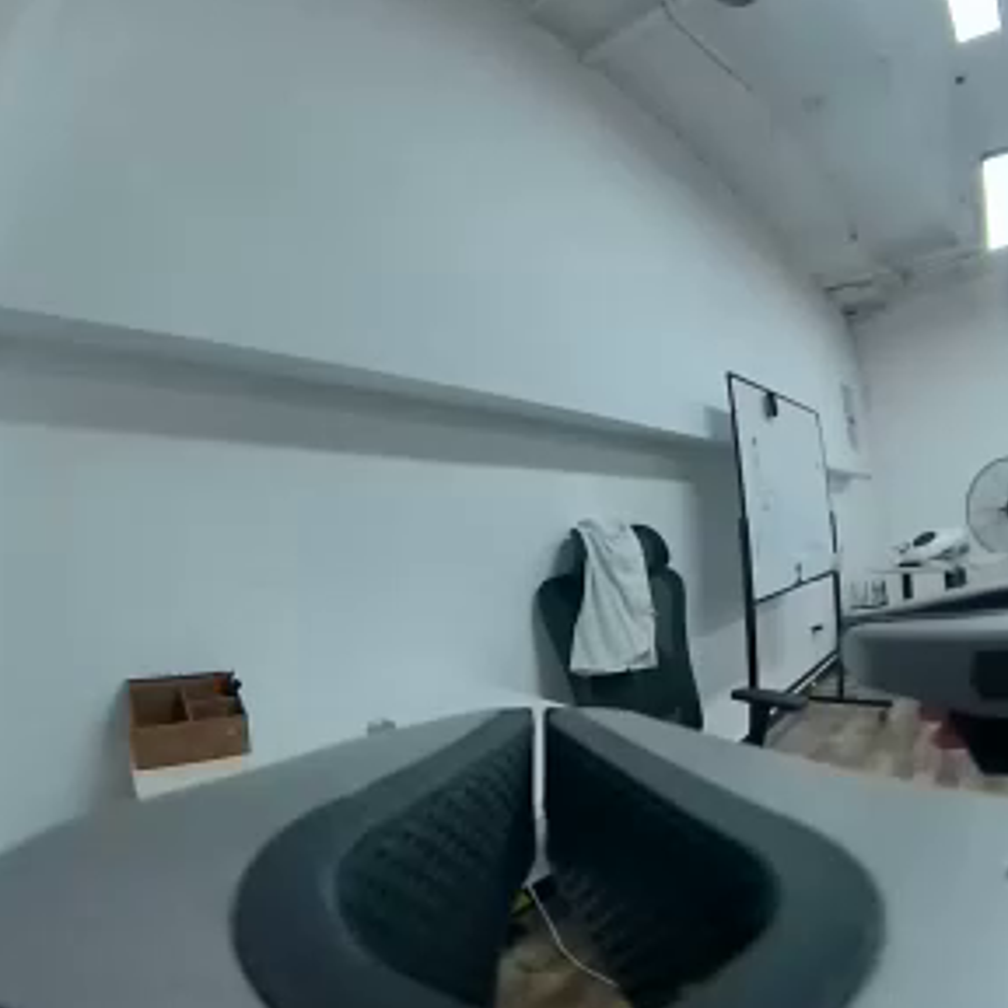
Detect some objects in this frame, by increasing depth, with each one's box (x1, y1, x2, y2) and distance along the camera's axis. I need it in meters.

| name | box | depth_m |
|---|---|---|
| brown cardboard box | [126, 672, 248, 770] | 0.795 |
| white towel | [570, 518, 658, 676] | 1.483 |
| black office chair | [536, 525, 805, 732] | 1.518 |
| whiteboard | [728, 374, 836, 602] | 2.366 |

